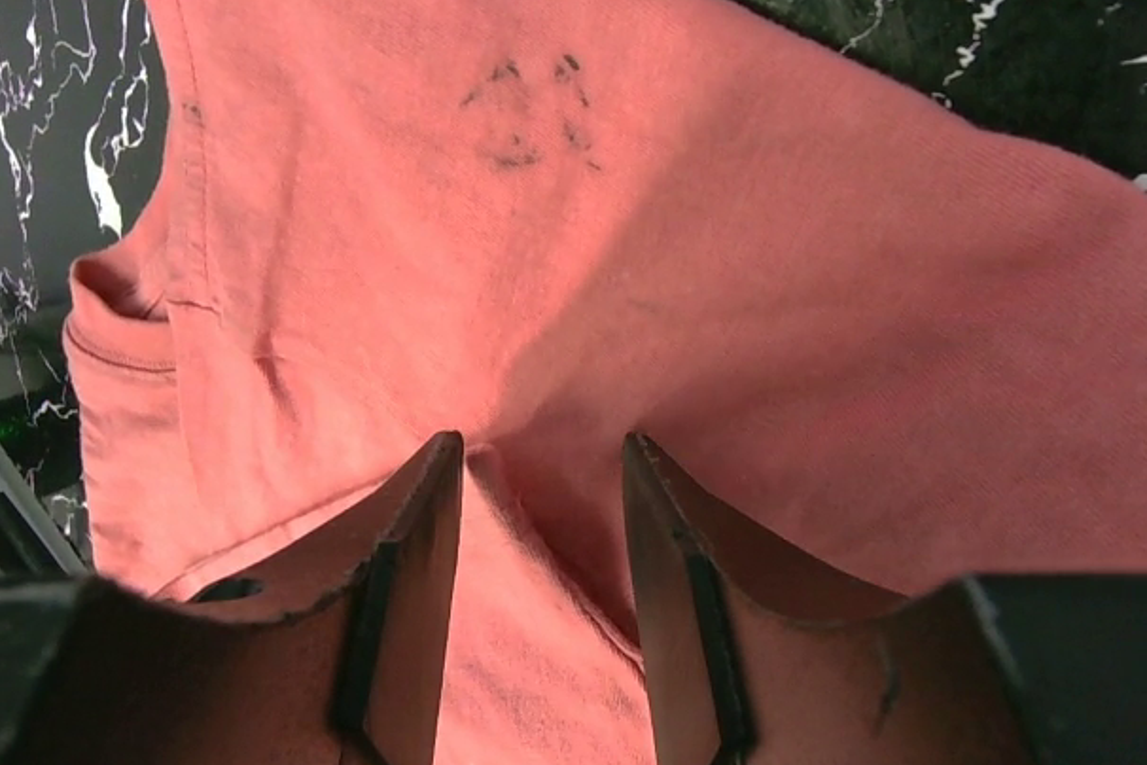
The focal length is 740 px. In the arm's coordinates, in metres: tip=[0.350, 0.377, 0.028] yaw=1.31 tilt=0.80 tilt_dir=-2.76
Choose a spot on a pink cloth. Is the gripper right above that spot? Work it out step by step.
Pink cloth: pixel (500, 186)
Going straight down, the gripper lands at: (563, 433)
Error right in the picture ≈ -0.012 m
Error up in the picture ≈ 0.052 m
Picture right, in the arm's axes = (cos(yaw), sin(yaw)) = (cos(1.31), sin(1.31)) = (0.258, 0.966)
Picture up, in the arm's axes = (-sin(yaw), cos(yaw)) = (-0.966, 0.258)
Move = error right × picture right + error up × picture up = -0.012 × (0.258, 0.966) + 0.052 × (-0.966, 0.258) = (-0.053, 0.002) m
Goal = tip + move = (0.350, 0.377) + (-0.053, 0.002) = (0.297, 0.379) m
Length of the move = √((-0.053)² + 0.002²) = 0.053 m
Lined up (within 0.02 m)? 0.053 ≥ 0.02, so no
